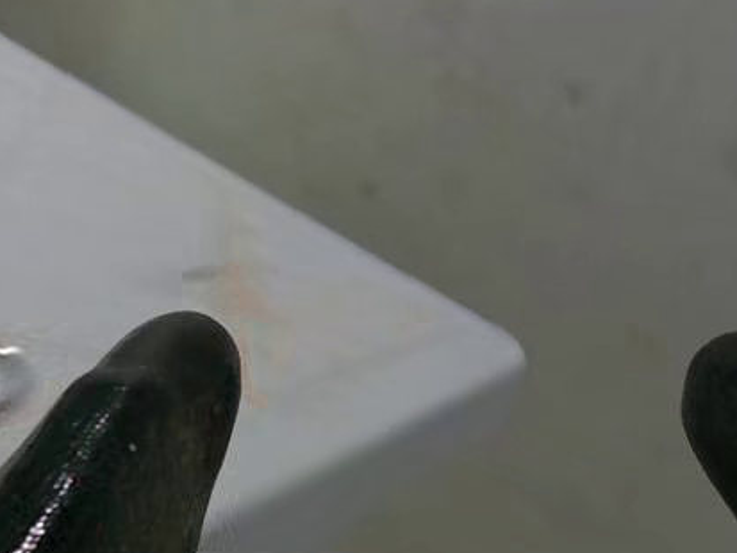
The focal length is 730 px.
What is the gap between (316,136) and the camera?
0.818m

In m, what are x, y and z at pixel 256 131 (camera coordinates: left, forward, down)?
(0.129, 0.858, -0.169)

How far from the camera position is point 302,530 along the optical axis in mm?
242

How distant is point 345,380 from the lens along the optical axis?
287 mm

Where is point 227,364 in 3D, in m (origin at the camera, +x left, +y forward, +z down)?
(0.019, 0.100, 0.012)

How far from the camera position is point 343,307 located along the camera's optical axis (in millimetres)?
348

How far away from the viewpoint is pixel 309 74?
2.675ft

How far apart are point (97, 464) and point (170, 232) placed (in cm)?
31.9

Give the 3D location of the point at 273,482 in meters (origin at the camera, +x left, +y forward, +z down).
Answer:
(0.029, 0.225, 0.064)

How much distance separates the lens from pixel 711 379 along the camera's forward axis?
0.308 ft

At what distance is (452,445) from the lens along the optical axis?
0.316 m

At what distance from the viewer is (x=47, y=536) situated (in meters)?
0.060

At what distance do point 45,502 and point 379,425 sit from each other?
21.1 cm

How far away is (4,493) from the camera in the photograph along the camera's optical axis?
2.49 inches

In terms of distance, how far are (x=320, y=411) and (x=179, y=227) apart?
16.2 cm
